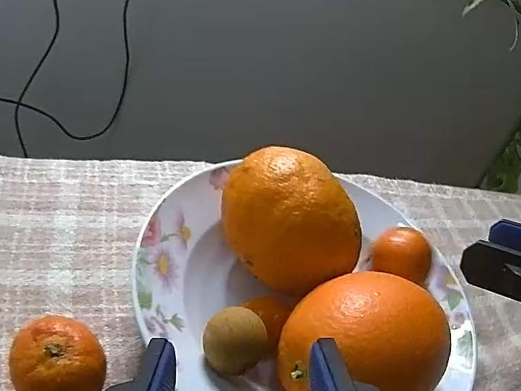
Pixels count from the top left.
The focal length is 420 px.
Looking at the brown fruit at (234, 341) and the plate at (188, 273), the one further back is the plate.
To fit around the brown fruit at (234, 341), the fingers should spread 2.7 centimeters.
